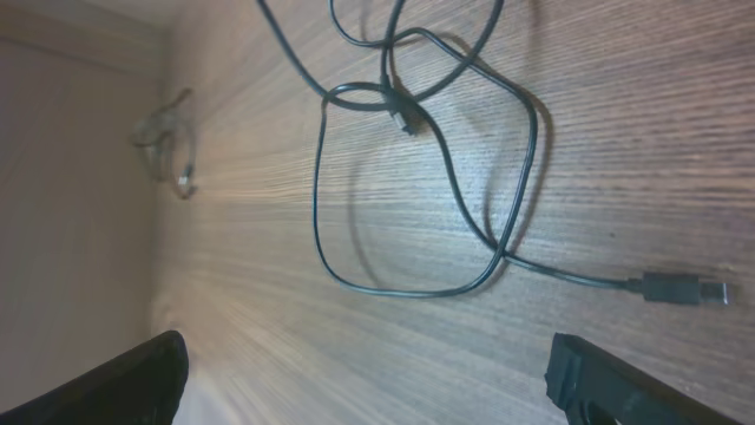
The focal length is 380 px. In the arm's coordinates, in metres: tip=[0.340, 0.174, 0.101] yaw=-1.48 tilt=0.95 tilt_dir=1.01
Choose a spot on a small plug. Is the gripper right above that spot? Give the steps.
Small plug: at (673, 288)
Where the gripper would land: (561, 305)
Error right in the picture: about 0.040 m
Error up in the picture: about 0.010 m
Picture right, in the arm's axes = (cos(yaw), sin(yaw)) = (cos(-1.48), sin(-1.48)) = (0.091, -0.996)
Picture up, in the arm's axes = (-sin(yaw), cos(yaw)) = (0.996, 0.091)
Move = error right * picture right + error up * picture up = 0.040 * (0.091, -0.996) + 0.010 * (0.996, 0.091) = (0.014, -0.039) m
New position = tip + move = (0.340, 0.174) + (0.014, -0.039) = (0.354, 0.135) m
Distance to move = sqrt(0.014^2 + (-0.039)^2) = 0.041 m
Lined up (within 0.02 m)? 0.041 >= 0.02, so no
